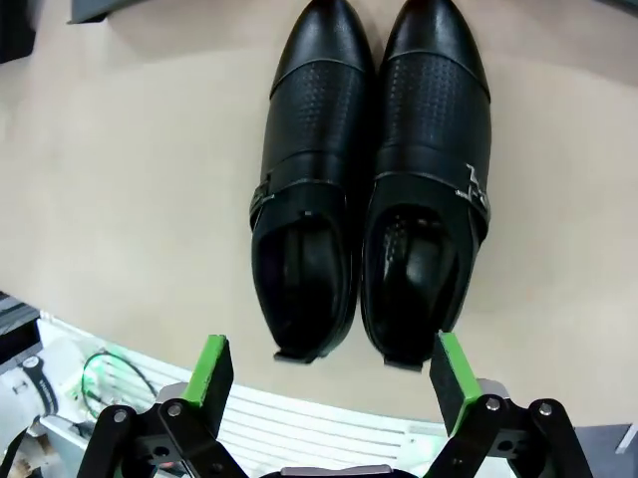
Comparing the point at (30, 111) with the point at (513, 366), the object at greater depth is the point at (30, 111).
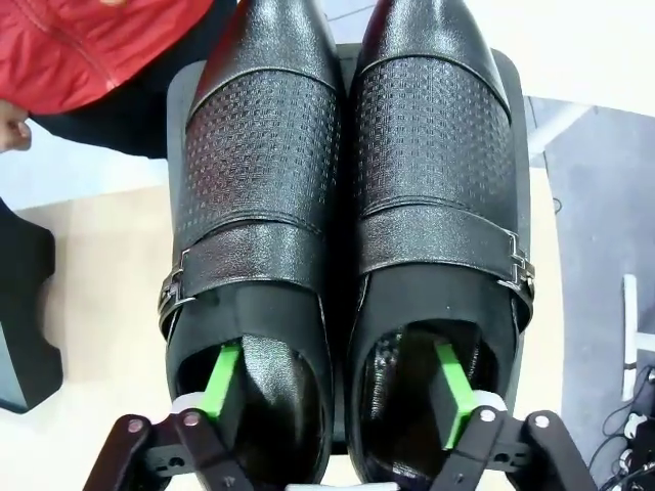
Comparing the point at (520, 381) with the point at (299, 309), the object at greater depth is the point at (520, 381).
